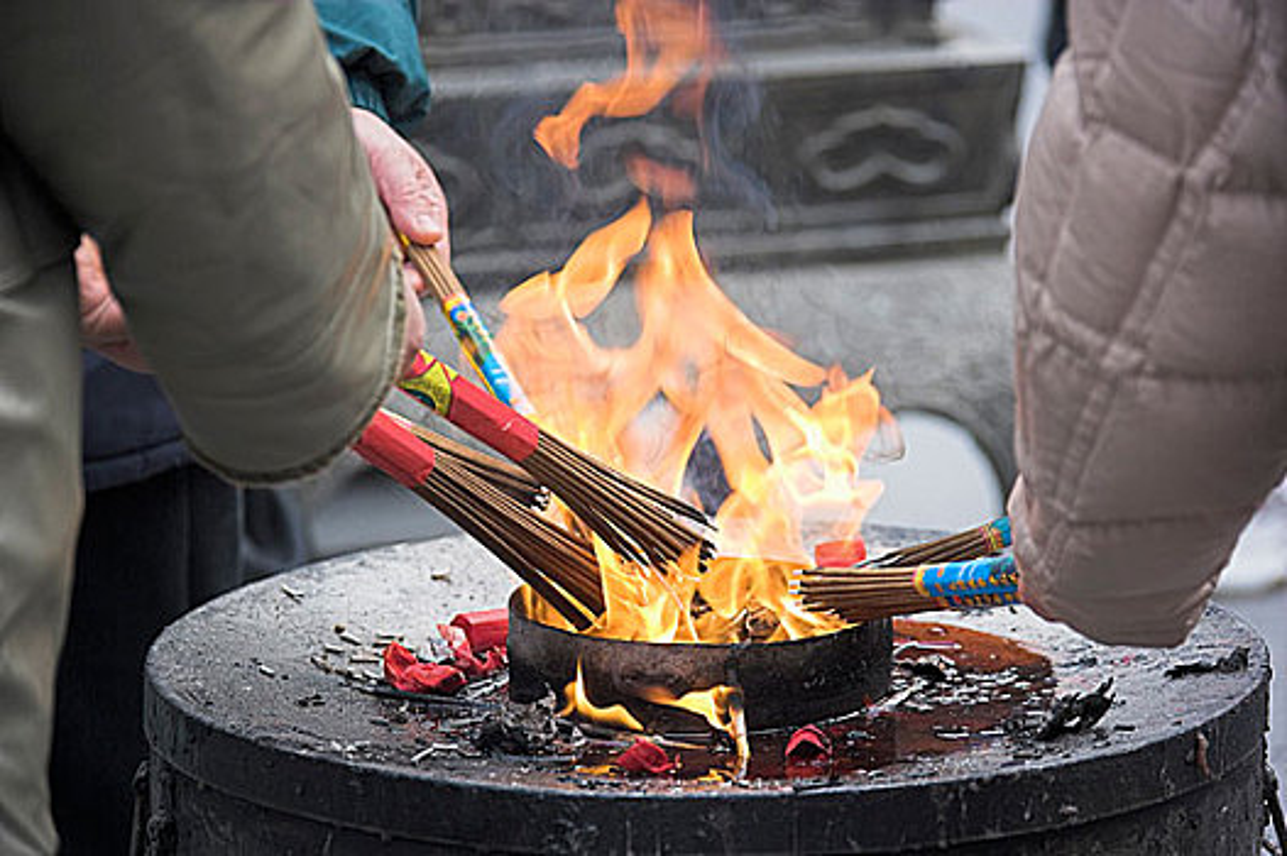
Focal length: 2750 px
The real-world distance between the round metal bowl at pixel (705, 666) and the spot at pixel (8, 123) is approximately 0.56 m.
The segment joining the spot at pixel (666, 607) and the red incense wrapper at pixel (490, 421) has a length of 0.16 m.
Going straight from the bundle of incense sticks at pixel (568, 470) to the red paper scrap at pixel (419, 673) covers 0.16 m.
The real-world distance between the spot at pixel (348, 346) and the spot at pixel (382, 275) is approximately 0.04 m.
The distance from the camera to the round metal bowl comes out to 1.56 m.
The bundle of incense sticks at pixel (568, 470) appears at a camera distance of 1.62 m.
